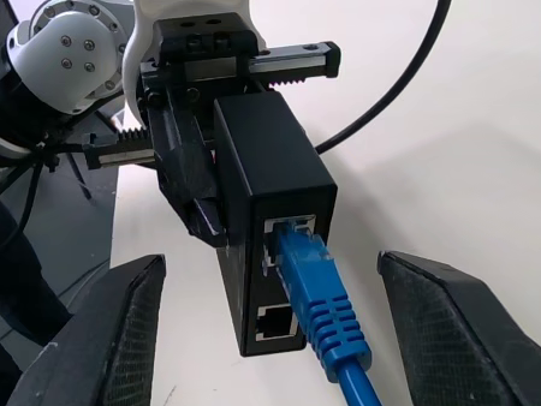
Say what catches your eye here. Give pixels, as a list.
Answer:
- blue Ethernet cable [321,297]

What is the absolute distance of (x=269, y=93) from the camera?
142 mm

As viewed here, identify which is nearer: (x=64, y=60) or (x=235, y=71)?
(x=235, y=71)

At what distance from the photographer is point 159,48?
167mm

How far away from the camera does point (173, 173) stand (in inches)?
5.47

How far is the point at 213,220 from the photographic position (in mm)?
131

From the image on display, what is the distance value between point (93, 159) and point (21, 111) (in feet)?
0.34

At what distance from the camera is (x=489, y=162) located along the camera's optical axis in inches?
10.46

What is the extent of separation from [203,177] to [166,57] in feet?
0.18

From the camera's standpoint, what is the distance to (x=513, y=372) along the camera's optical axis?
0.205ft

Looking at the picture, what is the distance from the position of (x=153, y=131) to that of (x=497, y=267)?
159 mm

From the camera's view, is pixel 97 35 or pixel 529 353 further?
pixel 97 35

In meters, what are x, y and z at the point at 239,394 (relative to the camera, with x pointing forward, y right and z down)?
(0.210, -0.014, 0.087)

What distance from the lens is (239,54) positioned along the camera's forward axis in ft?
0.56

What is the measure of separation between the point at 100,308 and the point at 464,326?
5.5 centimetres

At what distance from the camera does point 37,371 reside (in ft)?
0.20

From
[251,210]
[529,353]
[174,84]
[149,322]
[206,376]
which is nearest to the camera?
[529,353]

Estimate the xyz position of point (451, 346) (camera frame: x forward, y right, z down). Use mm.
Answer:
(74, 27, 22)
